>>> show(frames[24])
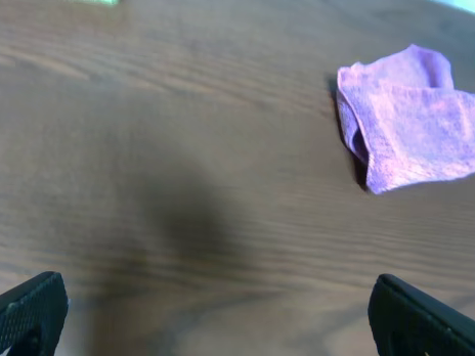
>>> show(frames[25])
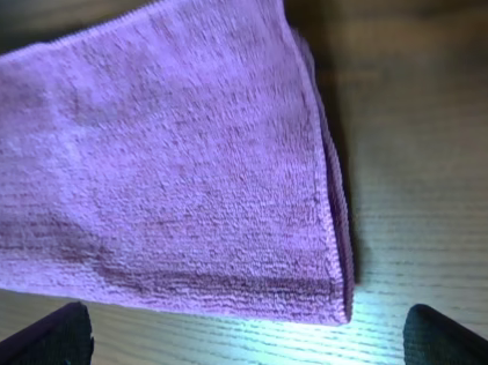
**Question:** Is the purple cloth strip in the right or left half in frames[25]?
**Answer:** Left

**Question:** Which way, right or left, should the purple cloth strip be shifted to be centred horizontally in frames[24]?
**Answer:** Left

